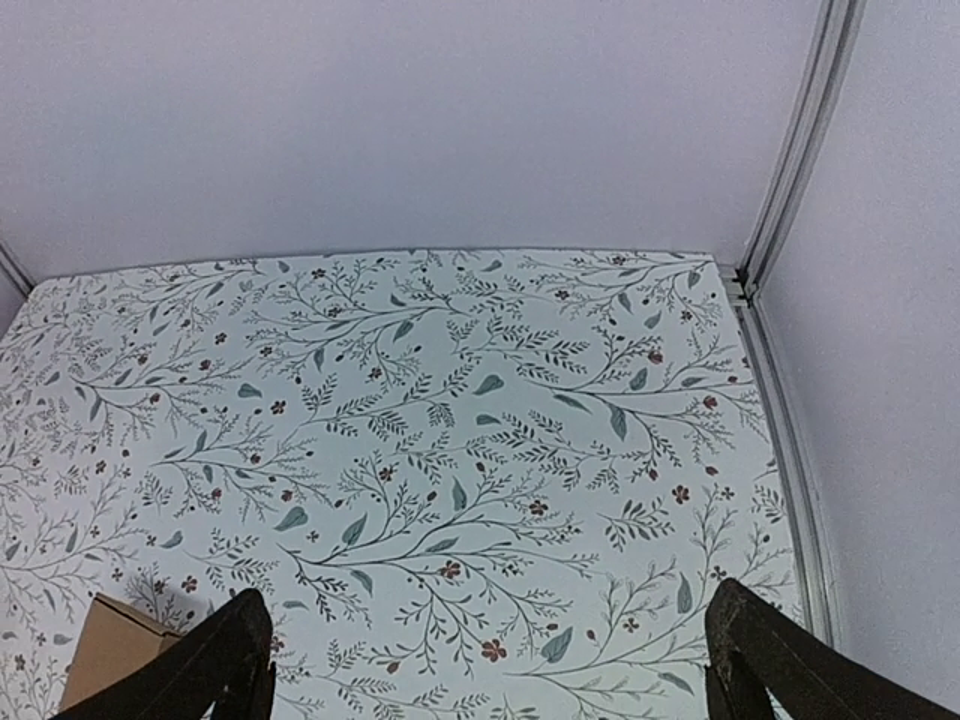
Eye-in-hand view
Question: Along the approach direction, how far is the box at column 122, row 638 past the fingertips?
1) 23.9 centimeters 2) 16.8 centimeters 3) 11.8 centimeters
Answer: 3)

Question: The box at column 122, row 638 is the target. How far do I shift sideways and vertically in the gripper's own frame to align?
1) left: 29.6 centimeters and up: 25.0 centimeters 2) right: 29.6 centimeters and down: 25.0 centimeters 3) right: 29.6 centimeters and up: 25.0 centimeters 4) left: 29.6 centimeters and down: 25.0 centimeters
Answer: 4)

